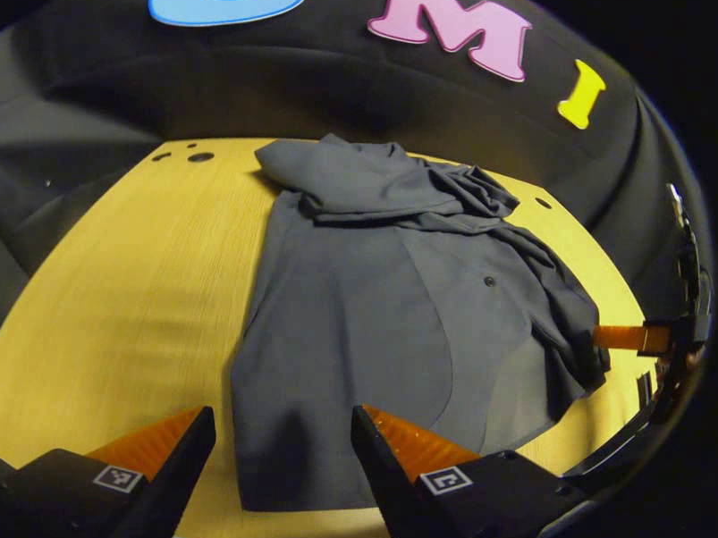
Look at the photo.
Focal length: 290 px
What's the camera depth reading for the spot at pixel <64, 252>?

about 24.4 centimeters

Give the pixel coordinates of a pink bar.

not in this picture

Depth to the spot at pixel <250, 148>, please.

about 50.8 centimeters

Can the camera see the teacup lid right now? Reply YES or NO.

NO

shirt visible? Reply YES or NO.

YES

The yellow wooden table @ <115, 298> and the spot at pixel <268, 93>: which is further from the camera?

the spot at pixel <268, 93>

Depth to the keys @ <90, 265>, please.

no keys in view

